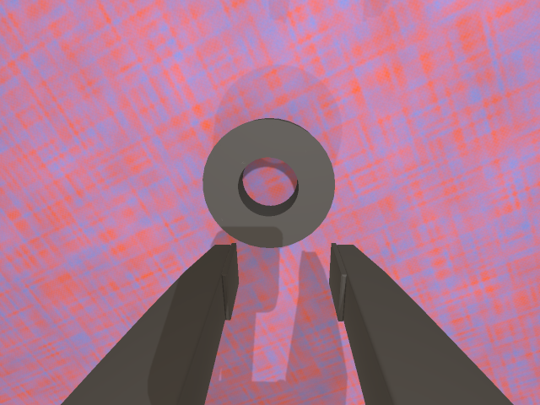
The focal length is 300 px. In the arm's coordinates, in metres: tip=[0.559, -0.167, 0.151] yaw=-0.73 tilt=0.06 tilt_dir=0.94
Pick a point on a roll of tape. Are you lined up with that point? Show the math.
Roll of tape: pixel (252, 213)
Where the gripper would land: (283, 214)
Offset right in the picture ≈ -0.017 m
Offset up in the picture ≈ 0.001 m
Picture right, in the arm's axes = (cos(yaw), sin(yaw)) = (cos(-0.73), sin(-0.73)) = (0.745, -0.667)
Picture up, in the arm's axes = (-sin(yaw), cos(yaw)) = (0.667, 0.745)
Move = offset right * picture right + offset up * picture up = -0.017 * (0.745, -0.667) + 0.001 * (0.667, 0.745) = (-0.012, 0.012) m
Target = tip + move = (0.559, -0.167) + (-0.012, 0.012) = (0.547, -0.155) m
Length of the move = sqrt((-0.012)^2 + 0.012^2) = 0.017 m
Lined up (within 0.02 m)? 0.017 < 0.02, so yes
